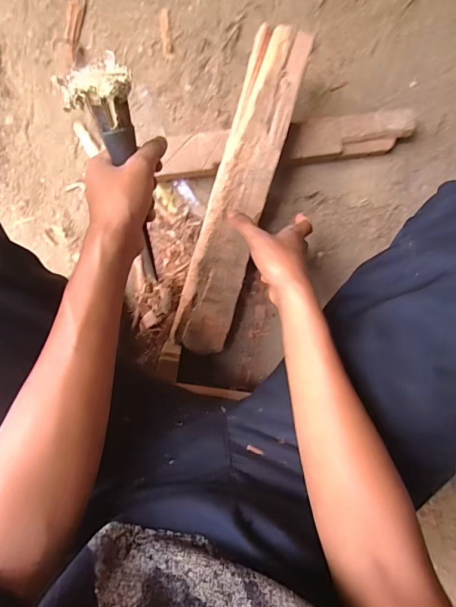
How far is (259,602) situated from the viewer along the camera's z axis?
23.7 centimetres

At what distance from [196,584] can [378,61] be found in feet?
2.321

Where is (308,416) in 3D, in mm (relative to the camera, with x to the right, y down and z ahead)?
(70, 97, 337)

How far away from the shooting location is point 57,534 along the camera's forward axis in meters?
0.249

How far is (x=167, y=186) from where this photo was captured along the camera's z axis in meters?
0.583

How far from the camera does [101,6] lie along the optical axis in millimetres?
566

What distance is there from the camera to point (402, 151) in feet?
2.019

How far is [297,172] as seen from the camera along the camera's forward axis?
0.602 m

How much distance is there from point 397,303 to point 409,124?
1.076ft

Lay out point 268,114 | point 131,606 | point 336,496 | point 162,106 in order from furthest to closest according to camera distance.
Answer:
point 162,106
point 268,114
point 336,496
point 131,606

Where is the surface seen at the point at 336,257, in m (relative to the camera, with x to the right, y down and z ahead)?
(0.168, -0.072, 0.607)

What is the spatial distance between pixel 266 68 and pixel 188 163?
6.07 inches

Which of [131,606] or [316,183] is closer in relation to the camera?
[131,606]

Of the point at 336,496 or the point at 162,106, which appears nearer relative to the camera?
the point at 336,496

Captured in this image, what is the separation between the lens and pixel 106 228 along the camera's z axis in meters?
0.299

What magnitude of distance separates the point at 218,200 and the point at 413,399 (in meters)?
0.324

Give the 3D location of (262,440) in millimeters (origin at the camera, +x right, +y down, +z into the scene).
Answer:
(33, 131, 374)

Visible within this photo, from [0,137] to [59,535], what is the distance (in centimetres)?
58.3

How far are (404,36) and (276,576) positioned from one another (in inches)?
28.95

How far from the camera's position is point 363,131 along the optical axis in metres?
0.563

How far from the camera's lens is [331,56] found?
23.36 inches

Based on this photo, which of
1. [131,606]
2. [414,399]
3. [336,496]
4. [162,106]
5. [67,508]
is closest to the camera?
[131,606]

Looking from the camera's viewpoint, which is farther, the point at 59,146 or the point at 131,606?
the point at 59,146
